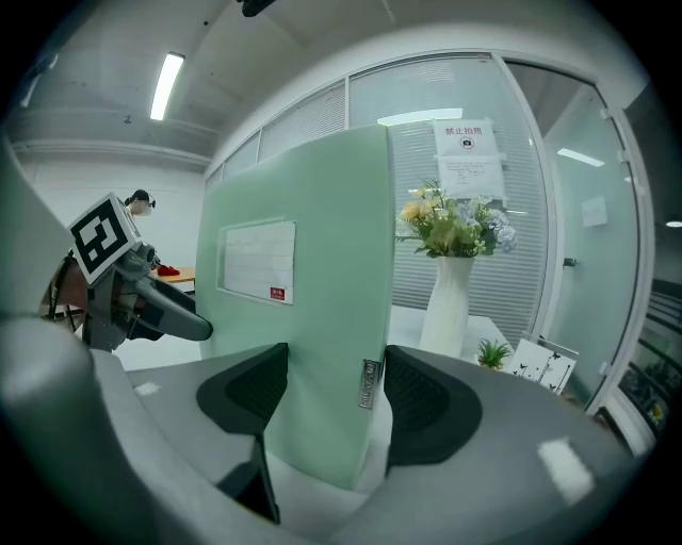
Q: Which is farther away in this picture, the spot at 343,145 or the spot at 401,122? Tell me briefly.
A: Probably the spot at 401,122.
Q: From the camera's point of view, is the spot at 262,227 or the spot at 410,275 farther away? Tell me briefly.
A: The spot at 410,275.
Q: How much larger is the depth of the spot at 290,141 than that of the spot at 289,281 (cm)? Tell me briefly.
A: By about 104.8 cm.
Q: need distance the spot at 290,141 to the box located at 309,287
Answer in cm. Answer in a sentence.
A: That's roughly 157.3 cm.
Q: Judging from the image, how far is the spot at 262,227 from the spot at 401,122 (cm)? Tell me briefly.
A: Around 106.0 cm.
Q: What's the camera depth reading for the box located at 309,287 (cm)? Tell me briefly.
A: Looks like 8.9 cm.
